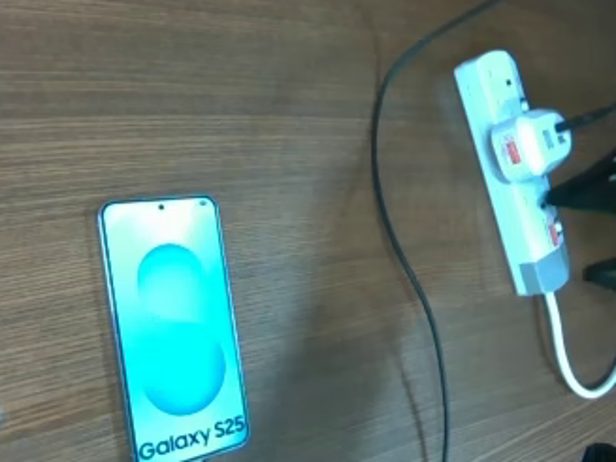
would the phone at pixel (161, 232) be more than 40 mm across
yes

